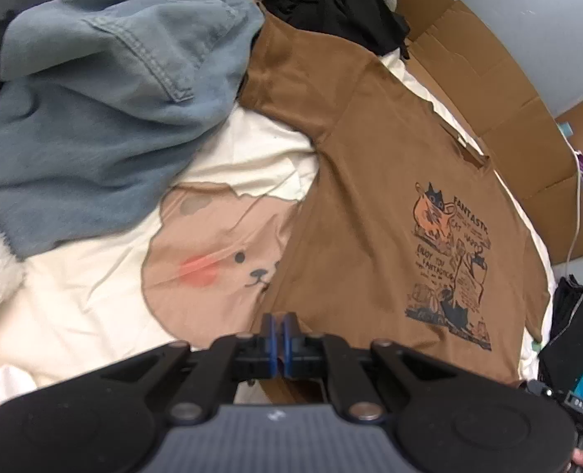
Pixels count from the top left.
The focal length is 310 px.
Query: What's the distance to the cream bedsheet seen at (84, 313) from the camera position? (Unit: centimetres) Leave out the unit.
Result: 20.1
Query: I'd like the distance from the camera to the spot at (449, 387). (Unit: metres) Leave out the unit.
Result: 0.062
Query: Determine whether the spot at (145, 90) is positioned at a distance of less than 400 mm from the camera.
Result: Yes
